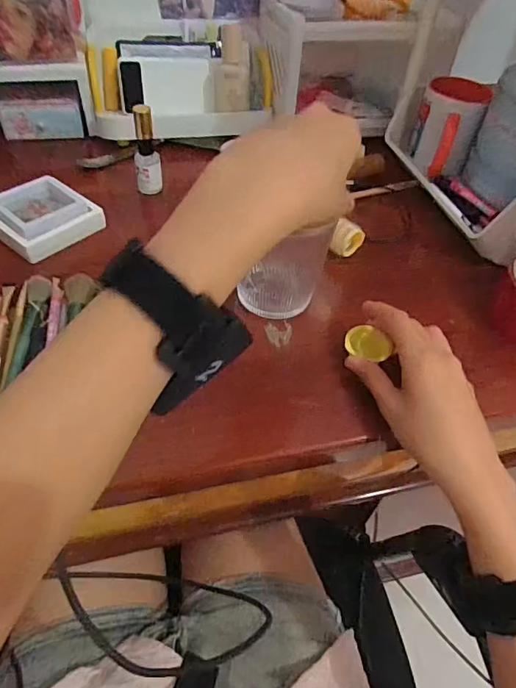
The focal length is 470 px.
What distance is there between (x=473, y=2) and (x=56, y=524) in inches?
35.47

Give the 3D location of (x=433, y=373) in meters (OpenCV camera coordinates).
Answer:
(0.121, 0.020, 0.325)

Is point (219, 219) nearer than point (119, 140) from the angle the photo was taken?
Yes

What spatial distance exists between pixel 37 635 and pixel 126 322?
385 mm

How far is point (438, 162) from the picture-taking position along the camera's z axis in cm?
56.3

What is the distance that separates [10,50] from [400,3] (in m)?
0.51

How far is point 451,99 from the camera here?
22.07 inches

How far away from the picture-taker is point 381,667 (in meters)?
0.55

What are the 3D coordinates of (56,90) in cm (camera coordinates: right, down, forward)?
(-24.7, -31.0, 57.4)

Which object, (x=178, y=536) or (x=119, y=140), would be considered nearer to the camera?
(x=178, y=536)

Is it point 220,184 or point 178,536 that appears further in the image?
point 178,536

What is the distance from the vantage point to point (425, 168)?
0.60 m

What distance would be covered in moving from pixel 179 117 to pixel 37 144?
0.19 metres

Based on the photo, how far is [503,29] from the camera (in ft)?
2.45

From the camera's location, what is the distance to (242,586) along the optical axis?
476 mm

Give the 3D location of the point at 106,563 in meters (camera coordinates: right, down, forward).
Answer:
(-0.169, 0.245, 0.524)

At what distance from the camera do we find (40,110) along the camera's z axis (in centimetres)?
57.9

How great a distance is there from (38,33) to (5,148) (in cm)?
14.0

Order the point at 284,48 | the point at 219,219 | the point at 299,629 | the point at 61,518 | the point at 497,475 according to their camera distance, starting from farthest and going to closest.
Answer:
1. the point at 284,48
2. the point at 299,629
3. the point at 497,475
4. the point at 219,219
5. the point at 61,518

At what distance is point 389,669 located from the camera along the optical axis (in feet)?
1.80

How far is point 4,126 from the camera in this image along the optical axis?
1.901 ft

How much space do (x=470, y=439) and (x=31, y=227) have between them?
0.42 meters

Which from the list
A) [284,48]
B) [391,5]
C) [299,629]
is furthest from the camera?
[391,5]
